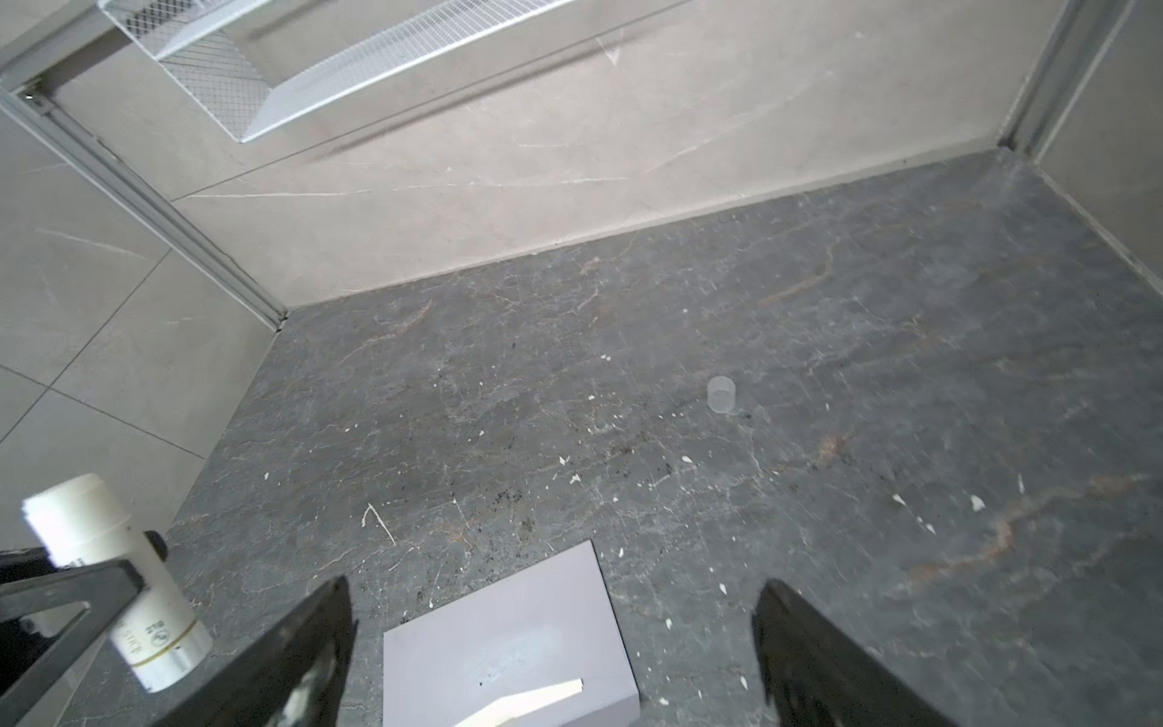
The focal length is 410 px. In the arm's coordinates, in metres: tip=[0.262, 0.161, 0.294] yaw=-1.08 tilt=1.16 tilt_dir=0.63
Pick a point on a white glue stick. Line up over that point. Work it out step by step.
White glue stick: at (79, 518)
Where the gripper would land: (670, 674)
Error right in the image ≈ -0.203 m
Error up in the image ≈ 0.040 m
Image right, in the arm's axes = (cos(yaw), sin(yaw)) = (cos(-1.08), sin(-1.08)) = (0.471, -0.882)
Image up, in the arm's axes = (-sin(yaw), cos(yaw)) = (0.882, 0.471)
Move = error right * image right + error up * image up = -0.203 * (0.471, -0.882) + 0.040 * (0.882, 0.471) = (-0.060, 0.198) m
Target = tip + move = (0.262, 0.161) + (-0.060, 0.198) = (0.202, 0.359) m
Length of the move = sqrt((-0.060)^2 + 0.198^2) = 0.207 m
Lined up before moving (within 0.02 m)? 0.207 >= 0.02, so no
